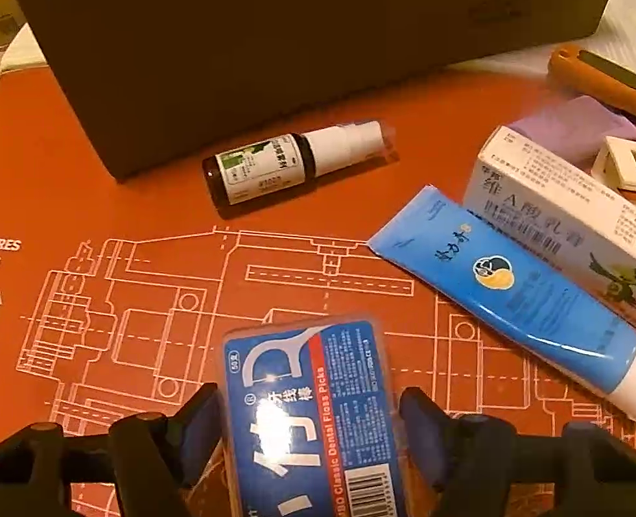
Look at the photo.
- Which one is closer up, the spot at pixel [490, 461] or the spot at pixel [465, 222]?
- the spot at pixel [490, 461]
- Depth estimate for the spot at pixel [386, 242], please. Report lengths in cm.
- approx. 20.5 centimetres
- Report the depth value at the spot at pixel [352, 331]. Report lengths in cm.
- approx. 14.5 centimetres
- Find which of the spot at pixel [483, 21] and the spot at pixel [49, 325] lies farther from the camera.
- the spot at pixel [483, 21]
